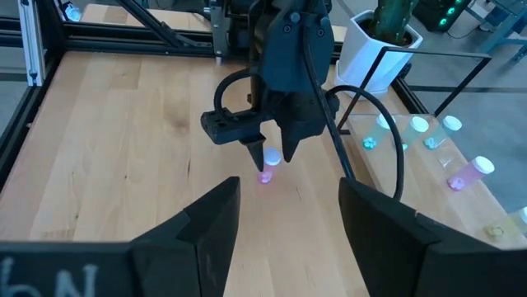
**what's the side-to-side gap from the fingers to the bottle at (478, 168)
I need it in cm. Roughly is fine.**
Right 30 cm

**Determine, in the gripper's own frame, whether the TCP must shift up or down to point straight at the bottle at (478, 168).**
Down

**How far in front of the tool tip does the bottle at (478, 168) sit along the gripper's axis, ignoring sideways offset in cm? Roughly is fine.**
Around 25 cm

